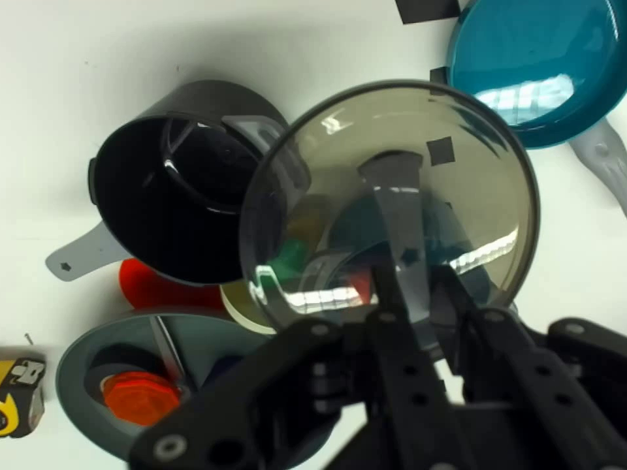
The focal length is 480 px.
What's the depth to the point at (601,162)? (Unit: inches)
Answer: roughly 12.8 inches
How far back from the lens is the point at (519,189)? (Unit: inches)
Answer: roughly 6.9 inches
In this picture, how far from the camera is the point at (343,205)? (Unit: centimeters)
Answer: roughly 17.4 centimeters
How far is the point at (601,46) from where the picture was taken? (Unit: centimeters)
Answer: roughly 30.0 centimeters
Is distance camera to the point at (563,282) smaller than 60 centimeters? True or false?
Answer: true
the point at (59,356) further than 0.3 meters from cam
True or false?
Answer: true
